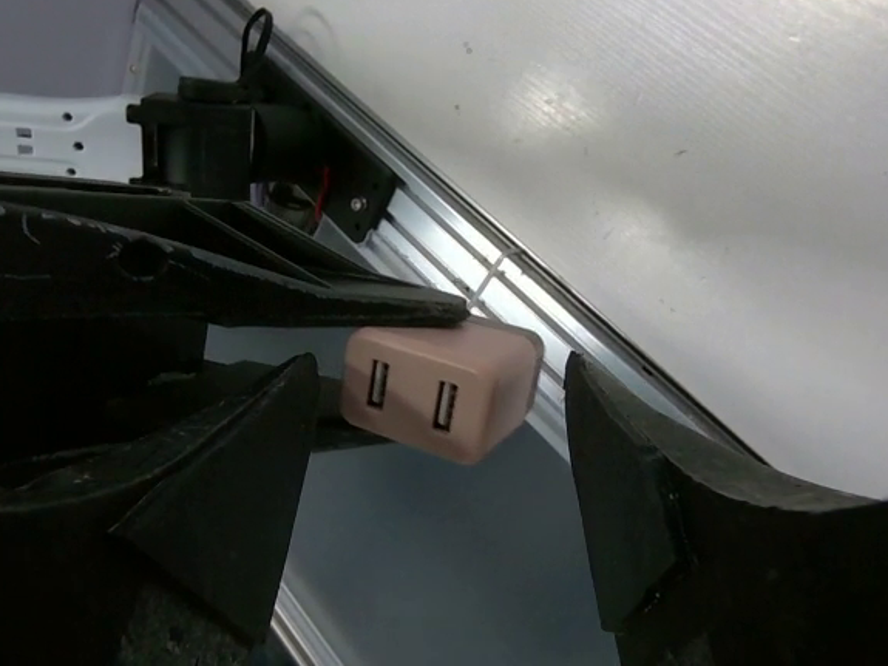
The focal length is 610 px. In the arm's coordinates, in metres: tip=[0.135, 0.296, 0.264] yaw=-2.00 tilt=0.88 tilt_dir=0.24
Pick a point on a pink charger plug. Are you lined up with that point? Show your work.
Pink charger plug: at (440, 387)
Going straight down, the gripper lands at: (438, 367)
Offset right in the picture ~ 0.005 m
Offset up in the picture ~ -0.002 m
Picture right, in the arm's axes = (cos(yaw), sin(yaw)) = (cos(-2.00), sin(-2.00)) = (-0.416, -0.909)
Picture up, in the arm's axes = (-sin(yaw), cos(yaw)) = (0.909, -0.416)
Move = offset right * picture right + offset up * picture up = 0.005 * (-0.416, -0.909) + (-0.002) * (0.909, -0.416) = (-0.004, -0.004) m
New position = tip + move = (0.135, 0.296) + (-0.004, -0.004) = (0.131, 0.292) m
Distance to move = sqrt((-0.004)**2 + (-0.004)**2) = 0.006 m
Lined up (within 0.02 m)? 0.006 < 0.02, so yes
